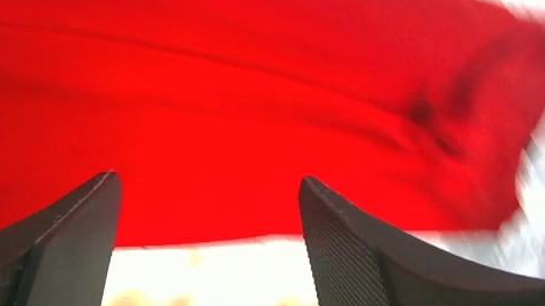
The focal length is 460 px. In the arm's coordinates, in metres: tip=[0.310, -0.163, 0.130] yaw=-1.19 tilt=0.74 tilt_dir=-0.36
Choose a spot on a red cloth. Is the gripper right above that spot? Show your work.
Red cloth: at (70, 14)
Where the gripper would land: (99, 103)
Error right in the image: about -0.011 m
Error up in the image: about 0.045 m
Image right, in the arm's axes = (cos(yaw), sin(yaw)) = (cos(-1.19), sin(-1.19)) = (0.372, -0.928)
Image up, in the arm's axes = (-sin(yaw), cos(yaw)) = (0.928, 0.372)
Move = error right * image right + error up * image up = -0.011 * (0.372, -0.928) + 0.045 * (0.928, 0.372) = (0.038, 0.027) m
Goal = tip + move = (0.310, -0.163) + (0.038, 0.027) = (0.348, -0.136) m
Length of the move = sqrt(0.038^2 + 0.027^2) = 0.047 m
Lined up (within 0.02 m)? 0.047 >= 0.02, so no
